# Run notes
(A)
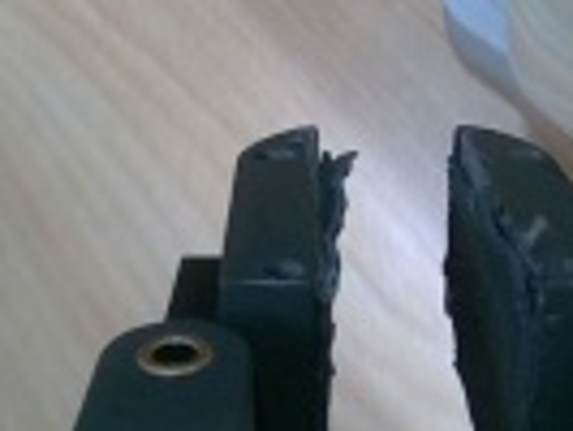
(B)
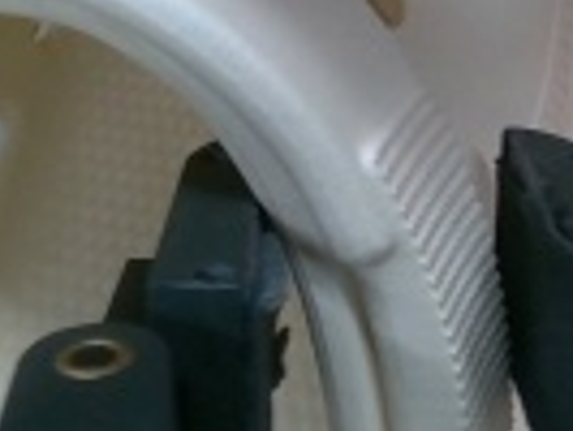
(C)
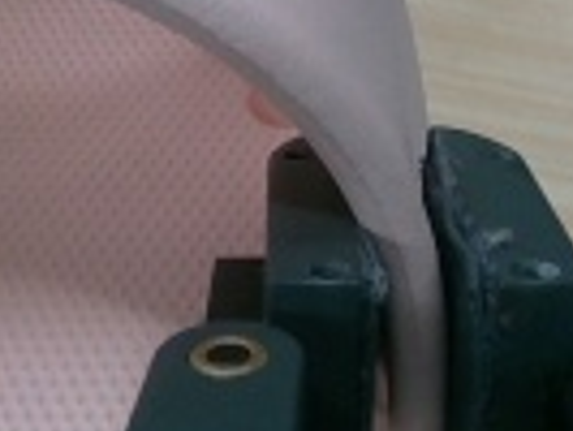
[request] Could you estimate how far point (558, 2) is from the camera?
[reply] around 318 mm
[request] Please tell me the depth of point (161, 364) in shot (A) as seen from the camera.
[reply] around 73 mm
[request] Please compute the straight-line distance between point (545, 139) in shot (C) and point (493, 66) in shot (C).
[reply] around 33 mm
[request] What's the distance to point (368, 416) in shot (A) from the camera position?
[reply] around 177 mm
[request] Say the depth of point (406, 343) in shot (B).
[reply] around 82 mm
